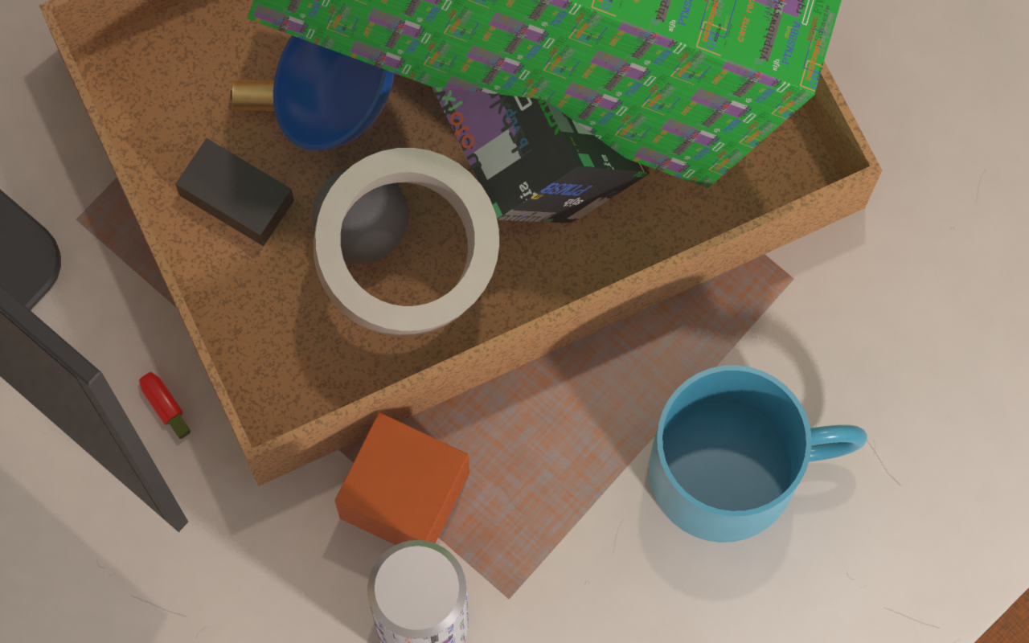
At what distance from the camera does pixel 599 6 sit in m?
1.42

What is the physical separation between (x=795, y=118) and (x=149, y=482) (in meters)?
0.50

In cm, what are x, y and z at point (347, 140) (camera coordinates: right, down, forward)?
(-9.7, -10.5, 160.4)

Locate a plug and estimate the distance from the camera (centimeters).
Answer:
(163, 403), 162.0 centimeters

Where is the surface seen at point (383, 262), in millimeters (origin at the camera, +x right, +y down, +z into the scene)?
(-79, -35, 1650)

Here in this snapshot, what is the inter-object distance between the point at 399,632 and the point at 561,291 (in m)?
0.27

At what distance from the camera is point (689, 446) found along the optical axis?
1622 mm

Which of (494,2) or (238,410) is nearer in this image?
(494,2)

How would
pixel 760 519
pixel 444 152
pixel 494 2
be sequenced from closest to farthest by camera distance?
pixel 494 2
pixel 760 519
pixel 444 152

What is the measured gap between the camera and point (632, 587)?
5.266 ft

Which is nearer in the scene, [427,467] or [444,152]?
[427,467]

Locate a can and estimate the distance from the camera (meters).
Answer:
(419, 595), 1.468 meters

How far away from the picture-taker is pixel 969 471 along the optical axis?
1624 mm

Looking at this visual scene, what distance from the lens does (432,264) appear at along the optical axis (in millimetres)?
1650

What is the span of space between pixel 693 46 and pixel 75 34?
1.409 ft

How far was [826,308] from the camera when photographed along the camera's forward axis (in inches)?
64.90

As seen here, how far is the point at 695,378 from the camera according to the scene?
155.1 cm

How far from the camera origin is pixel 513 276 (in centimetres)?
164.9

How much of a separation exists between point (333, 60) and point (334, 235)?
15.1 centimetres
